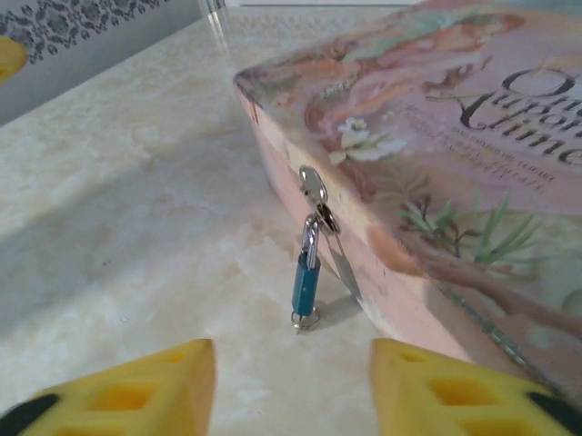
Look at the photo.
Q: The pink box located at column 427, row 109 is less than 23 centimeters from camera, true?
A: Yep.
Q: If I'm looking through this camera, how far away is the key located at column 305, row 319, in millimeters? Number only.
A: 194
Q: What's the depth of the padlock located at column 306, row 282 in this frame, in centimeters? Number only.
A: 17.3
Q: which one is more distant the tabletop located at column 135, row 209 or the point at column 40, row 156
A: point at column 40, row 156
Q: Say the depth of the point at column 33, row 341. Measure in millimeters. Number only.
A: 220
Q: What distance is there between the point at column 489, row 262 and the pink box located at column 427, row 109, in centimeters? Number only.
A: 8.8
